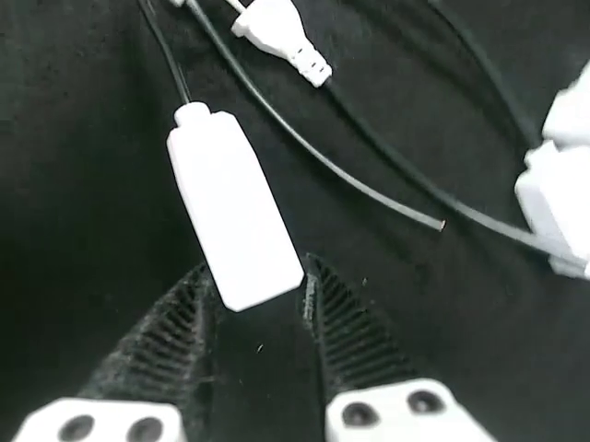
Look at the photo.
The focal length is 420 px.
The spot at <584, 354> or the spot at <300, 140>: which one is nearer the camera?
The spot at <300, 140>
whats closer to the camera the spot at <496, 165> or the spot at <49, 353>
The spot at <49, 353>
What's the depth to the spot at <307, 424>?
~17.2 cm
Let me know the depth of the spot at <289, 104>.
~16.7 cm
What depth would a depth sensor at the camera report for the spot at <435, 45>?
~17.9 cm
